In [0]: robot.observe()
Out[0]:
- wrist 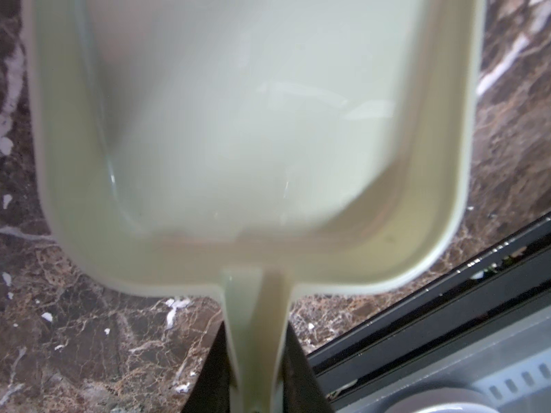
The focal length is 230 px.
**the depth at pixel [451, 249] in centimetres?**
13.7

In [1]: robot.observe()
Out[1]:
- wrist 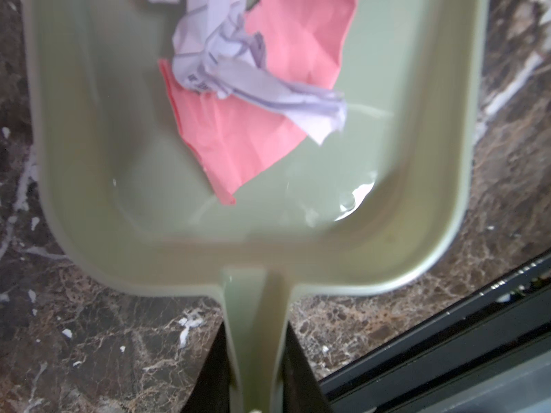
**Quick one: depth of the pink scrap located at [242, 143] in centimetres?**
7.6

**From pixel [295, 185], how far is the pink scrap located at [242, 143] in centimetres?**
2.6

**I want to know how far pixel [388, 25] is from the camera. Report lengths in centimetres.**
7.9

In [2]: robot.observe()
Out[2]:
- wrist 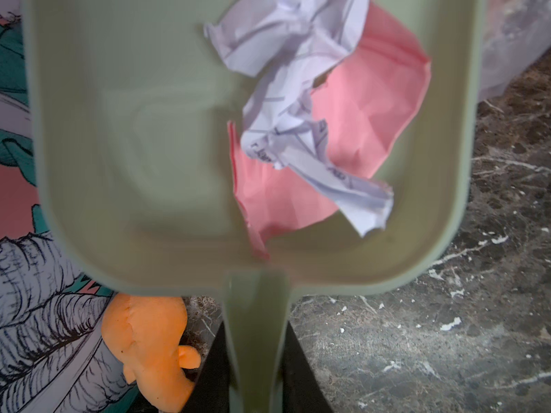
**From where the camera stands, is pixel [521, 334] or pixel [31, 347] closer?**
pixel [31, 347]

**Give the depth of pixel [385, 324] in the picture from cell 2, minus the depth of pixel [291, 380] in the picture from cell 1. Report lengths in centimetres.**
30.8

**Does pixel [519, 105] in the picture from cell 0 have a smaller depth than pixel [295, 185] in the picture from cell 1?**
no

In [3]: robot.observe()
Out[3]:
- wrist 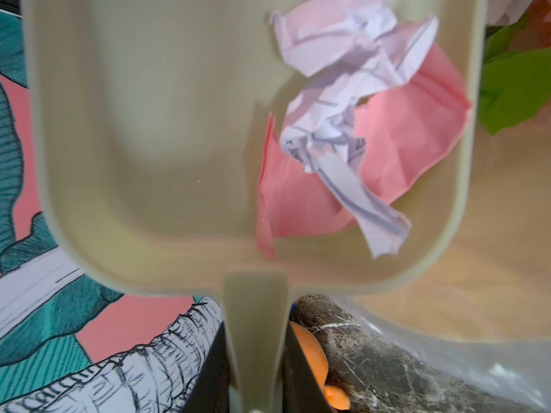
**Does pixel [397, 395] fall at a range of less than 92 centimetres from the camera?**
yes

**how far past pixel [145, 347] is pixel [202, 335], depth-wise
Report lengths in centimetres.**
6.9

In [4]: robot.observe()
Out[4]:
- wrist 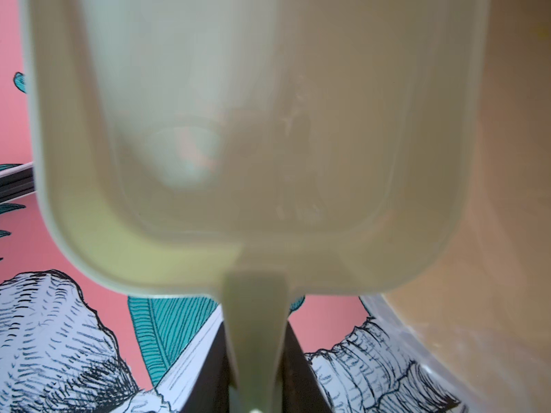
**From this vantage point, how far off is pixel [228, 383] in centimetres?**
7.4

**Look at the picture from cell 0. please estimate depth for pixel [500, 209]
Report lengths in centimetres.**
13.0

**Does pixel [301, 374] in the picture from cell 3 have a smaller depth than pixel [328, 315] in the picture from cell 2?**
yes

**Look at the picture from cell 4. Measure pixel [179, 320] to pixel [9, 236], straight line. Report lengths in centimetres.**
34.4

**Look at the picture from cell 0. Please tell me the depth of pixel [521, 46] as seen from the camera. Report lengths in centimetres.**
10.1

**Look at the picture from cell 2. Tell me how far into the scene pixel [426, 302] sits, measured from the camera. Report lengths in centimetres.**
37.3

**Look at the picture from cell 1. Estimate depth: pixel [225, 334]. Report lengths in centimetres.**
8.3

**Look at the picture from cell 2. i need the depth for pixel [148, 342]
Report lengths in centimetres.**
31.8

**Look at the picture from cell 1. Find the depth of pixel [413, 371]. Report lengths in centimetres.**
15.4

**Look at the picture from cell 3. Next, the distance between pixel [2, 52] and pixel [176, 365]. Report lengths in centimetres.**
43.7

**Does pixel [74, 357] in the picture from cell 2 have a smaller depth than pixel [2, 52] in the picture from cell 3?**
no

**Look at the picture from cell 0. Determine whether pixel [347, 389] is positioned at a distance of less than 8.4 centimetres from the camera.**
no

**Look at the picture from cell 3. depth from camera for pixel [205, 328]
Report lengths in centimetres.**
38.3

